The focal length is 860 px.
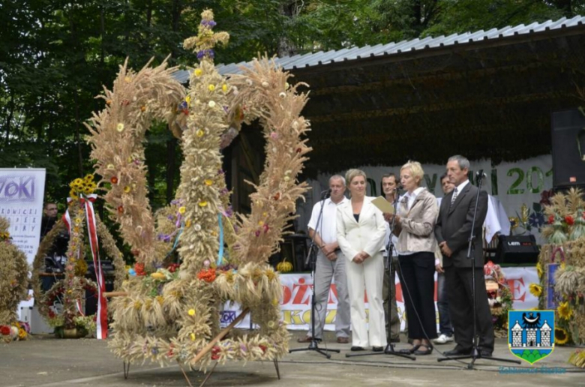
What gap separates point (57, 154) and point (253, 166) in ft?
20.2

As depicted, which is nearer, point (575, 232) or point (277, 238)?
point (277, 238)

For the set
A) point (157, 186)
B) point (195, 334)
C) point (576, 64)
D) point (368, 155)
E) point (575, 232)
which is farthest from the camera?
point (157, 186)

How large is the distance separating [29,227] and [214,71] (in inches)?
260

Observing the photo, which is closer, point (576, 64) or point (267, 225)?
point (267, 225)

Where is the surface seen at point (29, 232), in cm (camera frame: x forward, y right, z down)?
(1250, -381, 57)

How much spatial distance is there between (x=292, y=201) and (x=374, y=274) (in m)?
2.29

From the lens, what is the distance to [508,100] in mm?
14688

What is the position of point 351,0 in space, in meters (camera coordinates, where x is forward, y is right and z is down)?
(26.00, 1.77, -5.82)

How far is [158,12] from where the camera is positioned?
19.9m

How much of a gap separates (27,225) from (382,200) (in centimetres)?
629

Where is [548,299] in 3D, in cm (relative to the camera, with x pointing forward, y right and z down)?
(1016, 302, 125)

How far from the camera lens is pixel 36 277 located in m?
12.3

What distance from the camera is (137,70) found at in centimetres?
1819

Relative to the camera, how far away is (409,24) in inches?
952

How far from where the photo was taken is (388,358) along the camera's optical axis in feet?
27.9

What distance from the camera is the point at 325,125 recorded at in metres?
16.6

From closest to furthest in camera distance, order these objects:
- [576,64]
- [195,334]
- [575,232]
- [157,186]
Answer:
[195,334] < [575,232] < [576,64] < [157,186]

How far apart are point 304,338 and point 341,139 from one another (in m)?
7.12

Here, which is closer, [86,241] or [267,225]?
[267,225]

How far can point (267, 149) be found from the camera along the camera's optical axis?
708 centimetres

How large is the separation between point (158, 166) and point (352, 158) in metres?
5.51

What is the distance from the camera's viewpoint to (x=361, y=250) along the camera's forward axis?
350 inches
